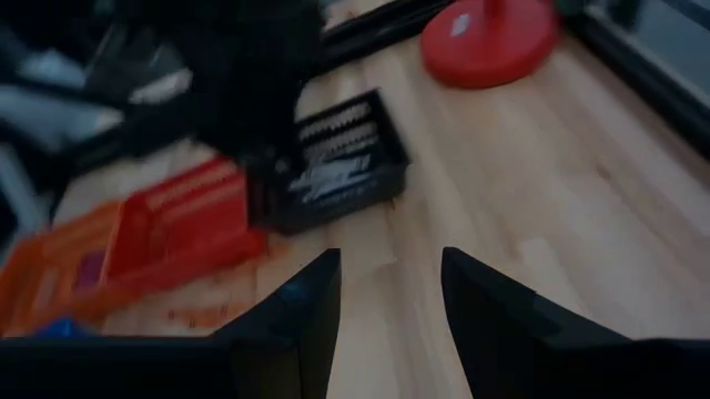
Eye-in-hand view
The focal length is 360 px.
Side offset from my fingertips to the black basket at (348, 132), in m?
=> left 0.021 meters
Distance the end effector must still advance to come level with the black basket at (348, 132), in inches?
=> approx. 11.4 inches
